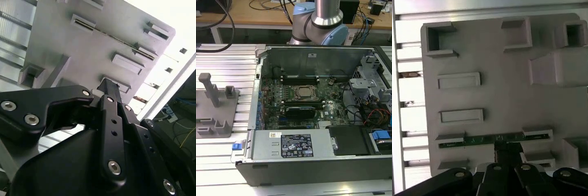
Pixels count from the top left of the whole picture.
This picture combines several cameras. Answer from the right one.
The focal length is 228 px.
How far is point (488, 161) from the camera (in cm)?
29.7
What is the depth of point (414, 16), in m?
0.313
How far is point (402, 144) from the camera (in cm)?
30.6
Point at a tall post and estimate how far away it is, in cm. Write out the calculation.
Position in the image: (561, 68)
Endpoints: (560, 48), (562, 86)
Size in the image = sqrt((562 - 560)^2 + (86 - 48)^2) = 38 px
Actual size: about 2.8 cm
Distance from the camera = focal length * actual size / size in the image = 228 * 2.8 / 38 = 16.8 cm
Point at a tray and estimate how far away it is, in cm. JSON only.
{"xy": [483, 51], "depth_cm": 30.3}
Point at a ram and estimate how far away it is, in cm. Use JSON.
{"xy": [477, 140], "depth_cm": 28.8}
